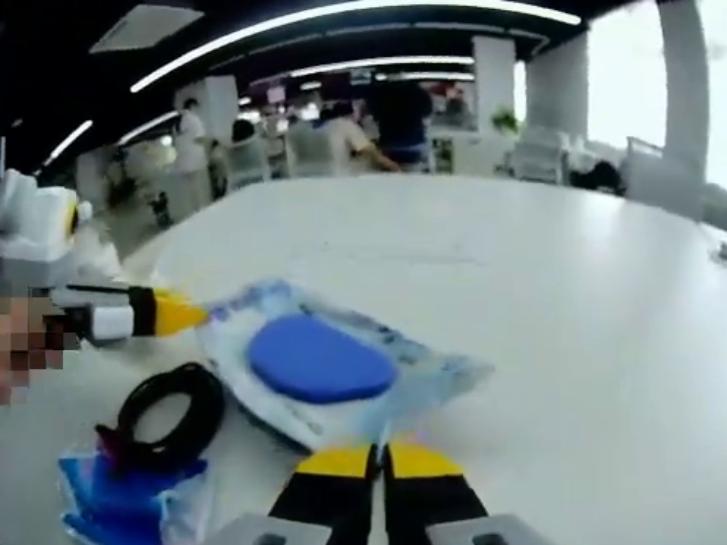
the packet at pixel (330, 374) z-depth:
16.9 centimeters
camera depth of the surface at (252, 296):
24.0 centimeters
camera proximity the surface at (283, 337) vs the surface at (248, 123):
the surface at (283, 337)
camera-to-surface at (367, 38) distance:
430.3 centimeters
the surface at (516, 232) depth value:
48.3 centimeters
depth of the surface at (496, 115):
299.6 centimeters
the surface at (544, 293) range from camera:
31.9 centimeters
